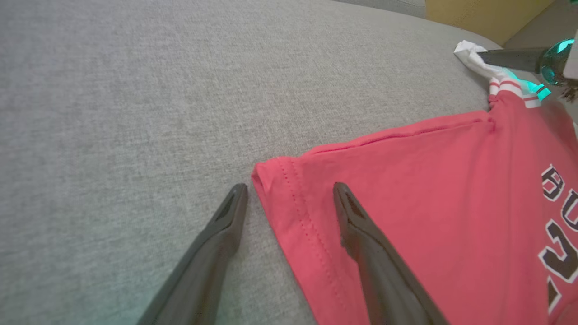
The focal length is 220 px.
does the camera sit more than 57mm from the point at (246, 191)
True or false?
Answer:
True.
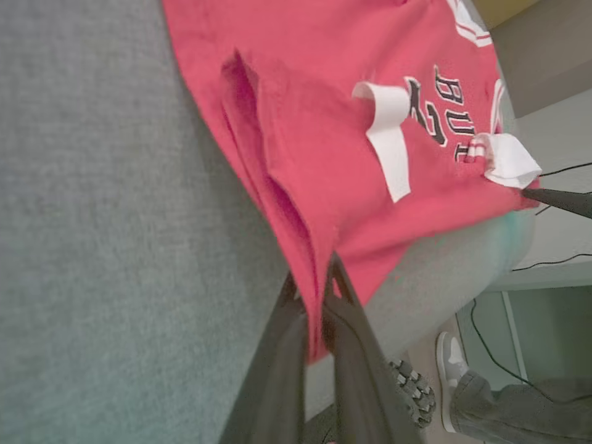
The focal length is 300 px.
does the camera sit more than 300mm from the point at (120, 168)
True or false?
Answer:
False.
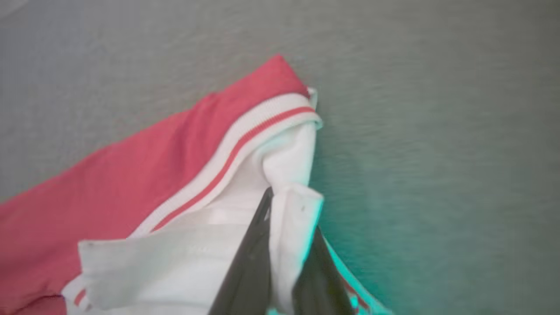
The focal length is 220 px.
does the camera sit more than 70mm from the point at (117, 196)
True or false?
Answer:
True.
